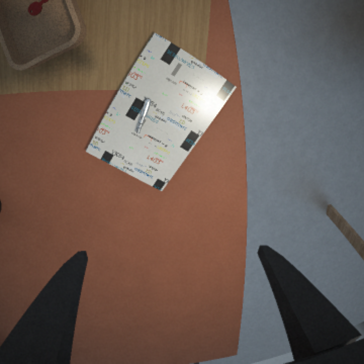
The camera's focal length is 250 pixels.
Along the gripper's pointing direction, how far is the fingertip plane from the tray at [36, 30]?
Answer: 0.31 meters
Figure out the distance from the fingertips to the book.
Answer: 0.30 meters
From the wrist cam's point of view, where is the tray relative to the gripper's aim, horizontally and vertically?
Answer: Left: 0.19 meters, then up: 0.15 meters
